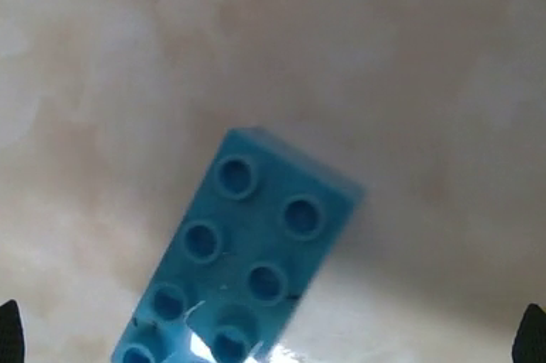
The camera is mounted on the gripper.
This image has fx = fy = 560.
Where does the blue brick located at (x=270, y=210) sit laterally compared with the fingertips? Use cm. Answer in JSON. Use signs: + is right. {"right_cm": 0.1}
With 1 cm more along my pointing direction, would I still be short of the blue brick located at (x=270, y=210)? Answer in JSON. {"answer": true}
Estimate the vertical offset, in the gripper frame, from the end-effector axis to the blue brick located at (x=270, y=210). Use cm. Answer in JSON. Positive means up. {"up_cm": 0.4}
